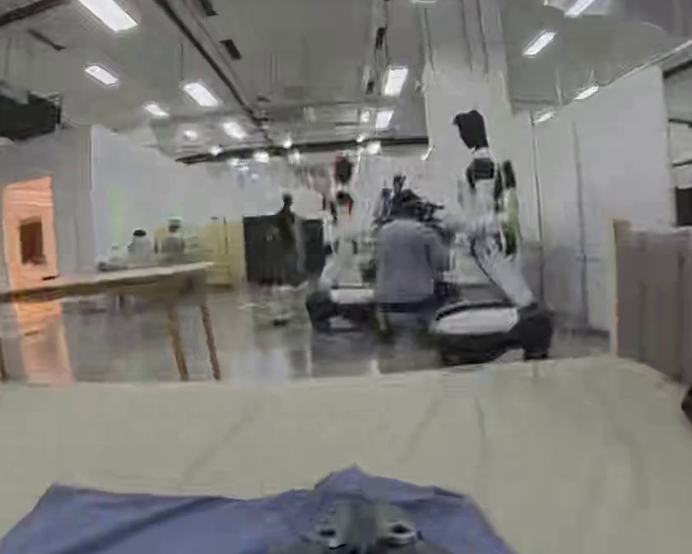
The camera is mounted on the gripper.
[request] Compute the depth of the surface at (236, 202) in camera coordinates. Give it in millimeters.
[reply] 8154
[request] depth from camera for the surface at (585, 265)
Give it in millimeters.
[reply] 3210
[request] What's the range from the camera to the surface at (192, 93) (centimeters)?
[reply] 765.5
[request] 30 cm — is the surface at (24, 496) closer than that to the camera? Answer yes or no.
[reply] No
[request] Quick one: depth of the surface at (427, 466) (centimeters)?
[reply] 67.8
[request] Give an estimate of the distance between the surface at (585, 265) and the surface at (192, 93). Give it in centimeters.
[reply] 707.7
